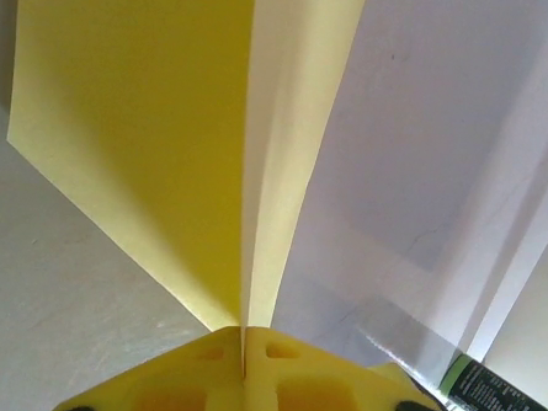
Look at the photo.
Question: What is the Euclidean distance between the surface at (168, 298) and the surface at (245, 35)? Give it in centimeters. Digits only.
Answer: 7.6

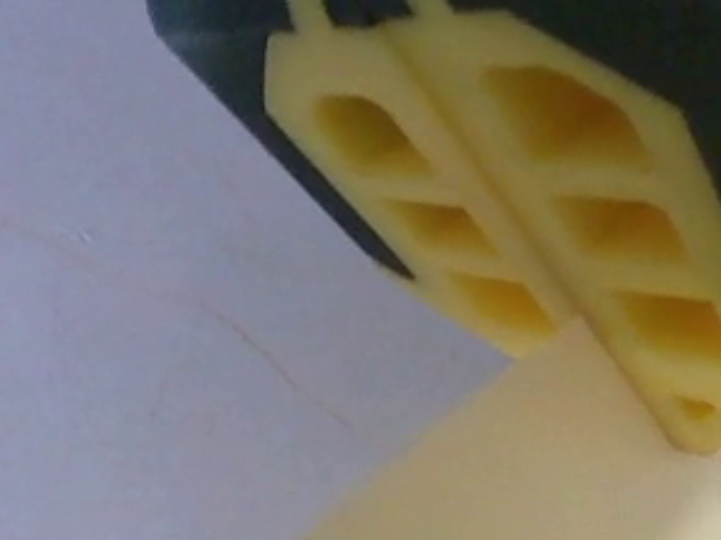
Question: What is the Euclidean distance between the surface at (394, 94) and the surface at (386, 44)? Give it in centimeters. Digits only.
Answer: 0.5

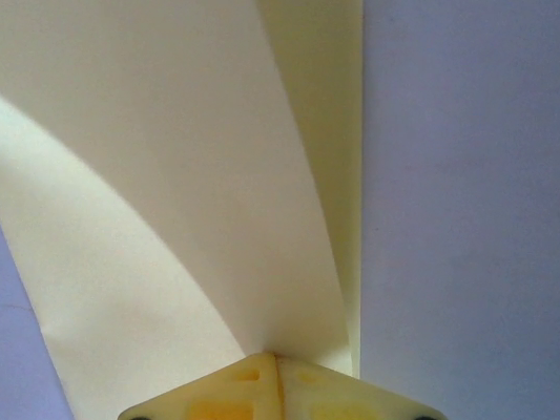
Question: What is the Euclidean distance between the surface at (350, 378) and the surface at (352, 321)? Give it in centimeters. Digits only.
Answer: 1.3

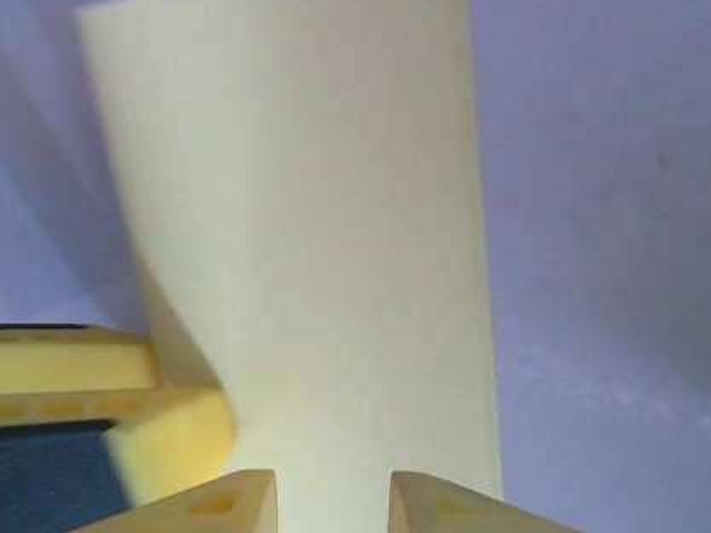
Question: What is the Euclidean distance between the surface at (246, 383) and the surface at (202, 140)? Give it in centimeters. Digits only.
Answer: 6.6

